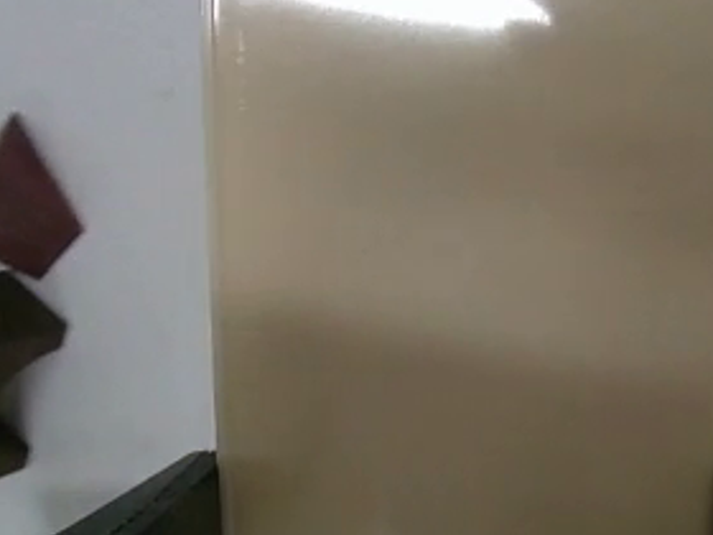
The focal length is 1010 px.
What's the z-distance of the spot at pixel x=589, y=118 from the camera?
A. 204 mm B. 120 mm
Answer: B.
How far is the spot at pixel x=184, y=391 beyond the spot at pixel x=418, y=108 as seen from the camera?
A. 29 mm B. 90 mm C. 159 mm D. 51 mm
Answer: C.
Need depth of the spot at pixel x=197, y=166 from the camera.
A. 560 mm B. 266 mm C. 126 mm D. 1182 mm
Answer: B.
